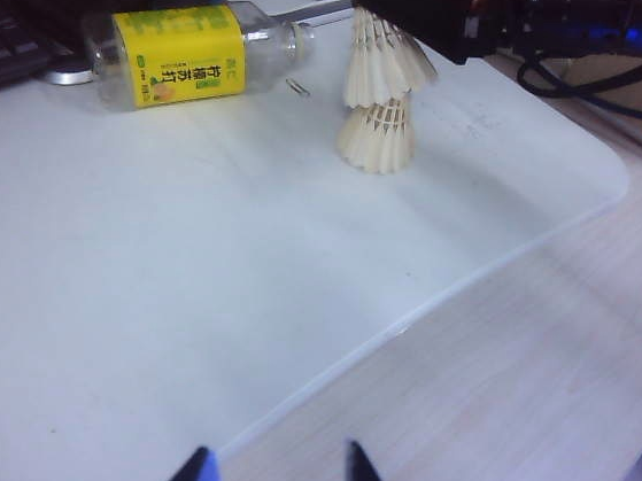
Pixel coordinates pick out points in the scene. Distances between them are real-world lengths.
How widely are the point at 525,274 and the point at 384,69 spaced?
21.0 centimetres

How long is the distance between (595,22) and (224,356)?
264 mm

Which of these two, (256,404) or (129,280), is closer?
(256,404)

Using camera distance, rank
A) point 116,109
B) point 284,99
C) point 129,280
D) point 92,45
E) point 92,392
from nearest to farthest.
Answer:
1. point 92,392
2. point 129,280
3. point 92,45
4. point 116,109
5. point 284,99

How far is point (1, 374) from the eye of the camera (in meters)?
0.261

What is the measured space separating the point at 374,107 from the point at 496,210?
12.0 cm

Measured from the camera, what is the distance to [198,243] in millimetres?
330

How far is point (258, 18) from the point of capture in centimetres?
40.7

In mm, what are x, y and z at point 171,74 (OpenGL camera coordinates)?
(-107, 120, -381)

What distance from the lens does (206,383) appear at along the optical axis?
0.273 metres

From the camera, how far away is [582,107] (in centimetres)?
60.0

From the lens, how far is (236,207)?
1.161 feet

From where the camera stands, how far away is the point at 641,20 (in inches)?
10.39

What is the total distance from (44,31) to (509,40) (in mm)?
342

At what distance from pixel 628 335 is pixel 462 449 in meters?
0.180

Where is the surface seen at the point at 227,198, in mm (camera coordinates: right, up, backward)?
(-64, 29, -358)

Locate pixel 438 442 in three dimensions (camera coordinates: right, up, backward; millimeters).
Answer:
(75, -130, -332)

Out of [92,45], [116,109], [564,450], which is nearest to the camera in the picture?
[564,450]

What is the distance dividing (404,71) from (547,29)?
0.091 m

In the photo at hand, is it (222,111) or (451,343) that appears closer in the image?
(451,343)

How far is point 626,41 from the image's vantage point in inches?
10.71

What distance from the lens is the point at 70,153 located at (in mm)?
363

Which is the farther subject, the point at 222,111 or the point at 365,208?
the point at 222,111
